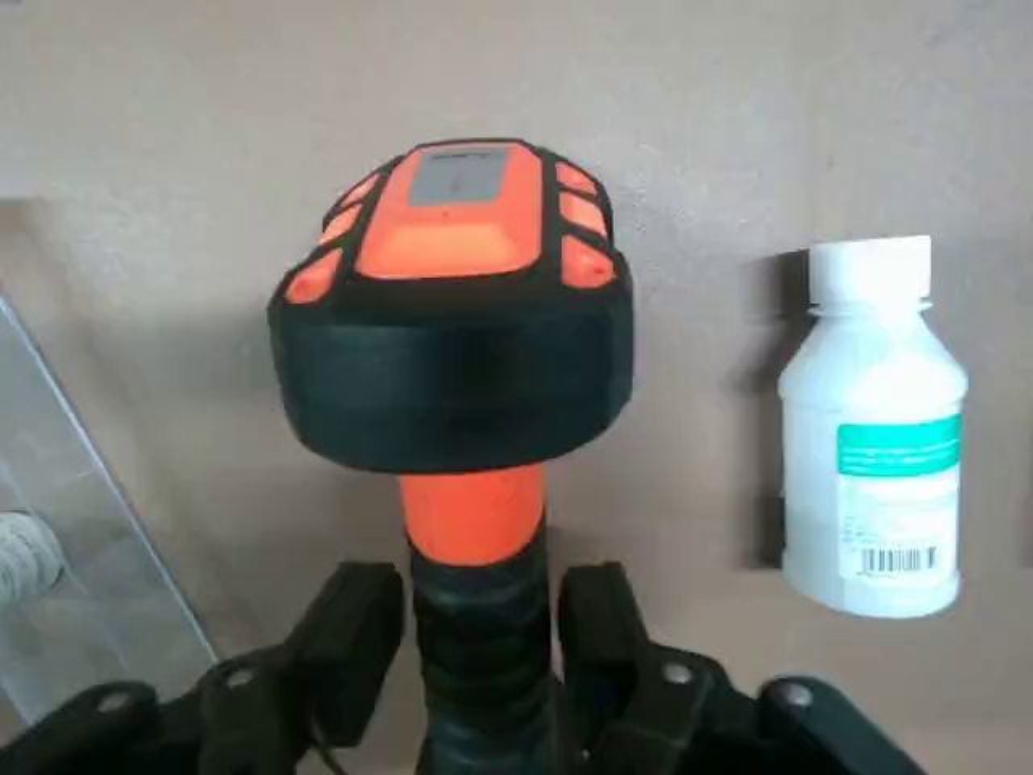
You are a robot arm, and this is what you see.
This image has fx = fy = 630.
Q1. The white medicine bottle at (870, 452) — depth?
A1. 15.9 centimeters

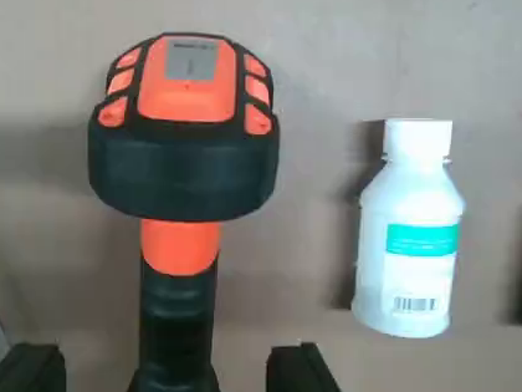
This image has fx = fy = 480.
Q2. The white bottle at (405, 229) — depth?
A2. 21.3 centimeters

